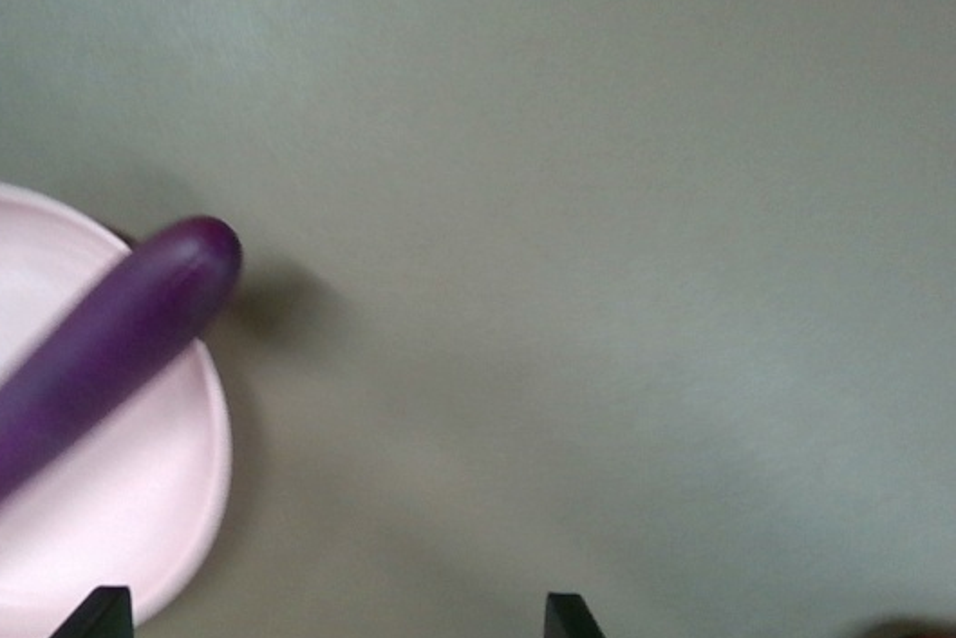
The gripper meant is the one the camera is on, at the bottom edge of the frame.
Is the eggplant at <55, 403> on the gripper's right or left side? left
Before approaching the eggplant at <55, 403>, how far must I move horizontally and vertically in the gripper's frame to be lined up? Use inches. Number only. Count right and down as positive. -4.2, -1.6
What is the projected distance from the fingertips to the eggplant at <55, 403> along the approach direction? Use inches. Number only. 3.5
